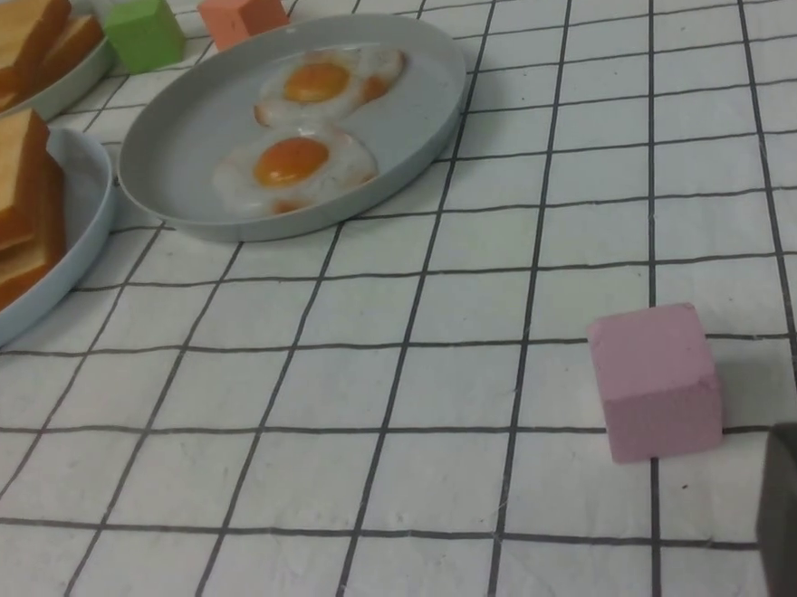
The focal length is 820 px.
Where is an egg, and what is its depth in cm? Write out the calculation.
Position in the image: (306, 161)
Endpoints: (220, 198), (356, 140)
Span in pixels = √((356 − 220)² + (198 − 140)²) = 148 px
Actual span ≈ 7.3 cm
Depth = focal length × actual span ÷ span in pixels = 820 × 7.3 ÷ 148 = 40.4 cm
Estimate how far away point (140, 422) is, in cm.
32.0
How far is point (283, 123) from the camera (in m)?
0.446
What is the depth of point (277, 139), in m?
0.433
